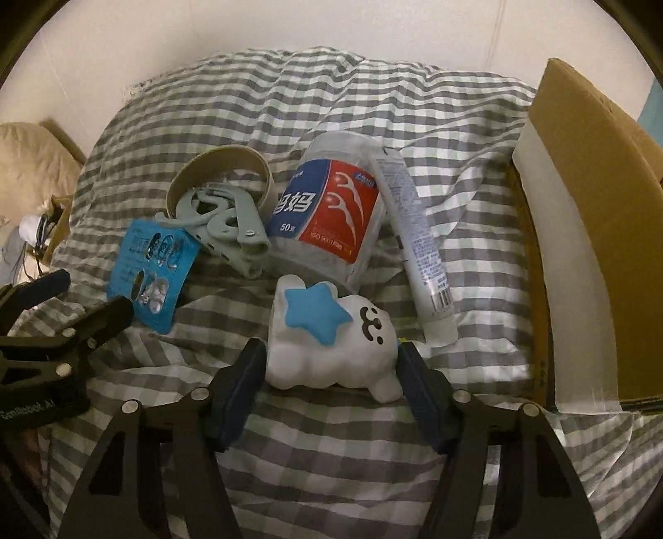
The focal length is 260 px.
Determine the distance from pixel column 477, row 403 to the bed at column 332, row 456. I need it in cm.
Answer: approximately 5.6 centimetres
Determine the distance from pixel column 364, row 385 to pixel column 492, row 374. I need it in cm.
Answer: approximately 7.3 centimetres
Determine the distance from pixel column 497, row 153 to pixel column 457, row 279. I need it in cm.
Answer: approximately 11.6 centimetres
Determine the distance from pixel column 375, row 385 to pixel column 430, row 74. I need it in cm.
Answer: approximately 28.8 centimetres
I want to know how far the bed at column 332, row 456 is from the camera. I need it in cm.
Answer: approximately 8.0 centimetres
